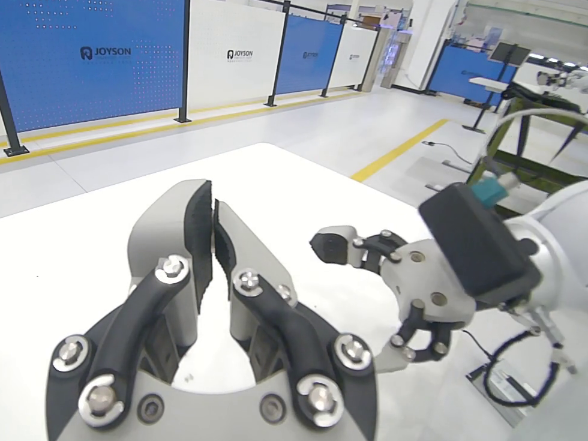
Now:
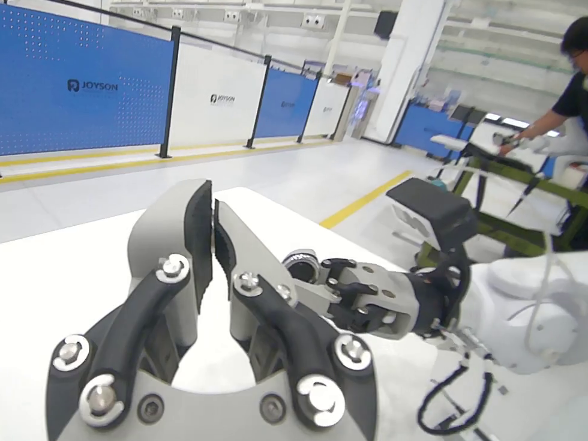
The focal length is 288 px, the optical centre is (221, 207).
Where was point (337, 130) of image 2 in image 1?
[365, 79]
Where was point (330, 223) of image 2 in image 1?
[362, 176]
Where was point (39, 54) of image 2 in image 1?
[49, 24]
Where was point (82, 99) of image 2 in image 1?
[96, 67]
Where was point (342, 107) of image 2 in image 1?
[370, 53]
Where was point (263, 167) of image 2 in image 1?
[286, 125]
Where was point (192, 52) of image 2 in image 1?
[205, 5]
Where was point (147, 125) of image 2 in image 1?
[163, 89]
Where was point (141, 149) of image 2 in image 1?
[160, 114]
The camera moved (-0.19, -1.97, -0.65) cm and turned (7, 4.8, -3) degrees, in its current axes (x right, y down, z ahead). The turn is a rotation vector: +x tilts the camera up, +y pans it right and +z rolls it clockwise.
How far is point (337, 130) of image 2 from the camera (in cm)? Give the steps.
Same point in image 1: (365, 79)
Lens distortion: small
Without the rotation = (365, 79) rotated by (-7, -4.8, 3) degrees = (336, 129)
Parallax in x = 336 - 337 = -1 px, too small to triangulate
Depth by eye ≈ 529.9 cm
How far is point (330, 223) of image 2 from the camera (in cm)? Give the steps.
Same point in image 1: (362, 176)
Lens distortion: small
Without the rotation = (362, 176) rotated by (-7, -4.8, 3) degrees = (333, 218)
Parallax in y = 218 - 223 = -5 px, too small to triangulate
Depth by eye ≈ 234.1 cm
